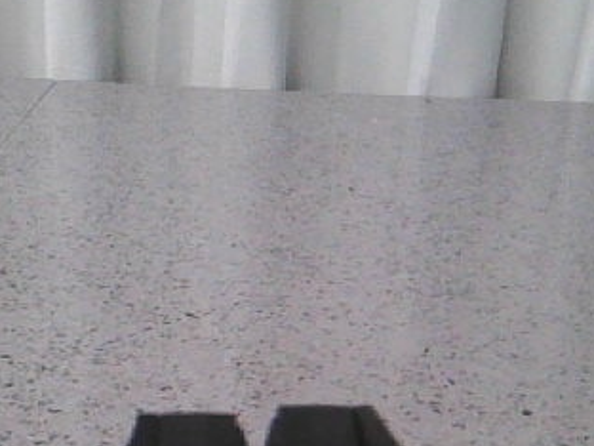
At what distance from the camera does the point at (442, 441) appear, in centimetres? Return JSON.
=> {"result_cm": 29.3}
From where the camera stands, is the point at (467, 279) or the point at (155, 58) closer? Return JSON.
=> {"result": "point at (467, 279)"}
camera to the point at (126, 6) distance pls
(in centimetres) Return JSON.
=> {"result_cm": 67.8}
which is deeper the point at (6, 52) or the point at (160, 363)
Return JSON.
=> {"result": "point at (6, 52)"}
Distance of the point at (414, 0) from the lens, in centimetres? Return JSON.
=> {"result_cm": 68.2}
Report the point-to-point distance between the point at (6, 52) and the point at (126, 6). (in centimetres) Return JSON.
=> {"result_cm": 9.7}
